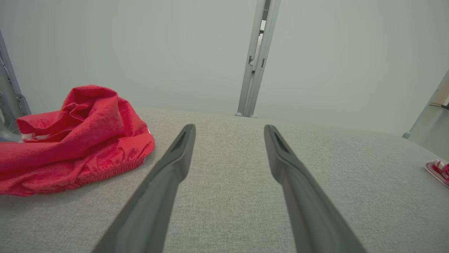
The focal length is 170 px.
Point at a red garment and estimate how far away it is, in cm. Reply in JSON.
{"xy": [70, 140], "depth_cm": 20.0}
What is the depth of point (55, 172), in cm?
20.4
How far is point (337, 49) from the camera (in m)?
0.712
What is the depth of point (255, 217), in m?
0.226
